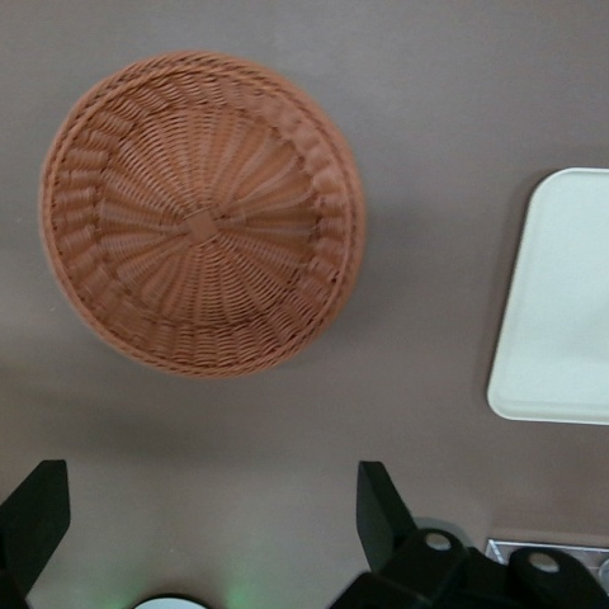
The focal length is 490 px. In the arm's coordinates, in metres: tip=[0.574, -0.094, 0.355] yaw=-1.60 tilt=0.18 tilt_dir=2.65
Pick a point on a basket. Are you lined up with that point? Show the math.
Basket: pixel (203, 208)
Where the gripper would land: (266, 252)
Offset right in the picture ≈ -0.061 m
Offset up in the picture ≈ 0.043 m
Picture right, in the arm's axes = (cos(yaw), sin(yaw)) = (cos(-1.60), sin(-1.60)) = (-0.029, -1.000)
Picture up, in the arm's axes = (-sin(yaw), cos(yaw)) = (1.000, -0.029)
Move = offset right × picture right + offset up × picture up = -0.061 × (-0.029, -1.000) + 0.043 × (1.000, -0.029) = (0.045, 0.060) m
New position = tip + move = (0.574, -0.094) + (0.045, 0.060) = (0.619, -0.034) m
Distance to move = √(0.045² + 0.060²) = 0.075 m
Lined up (within 0.02 m)? 0.075 ≥ 0.02, so no
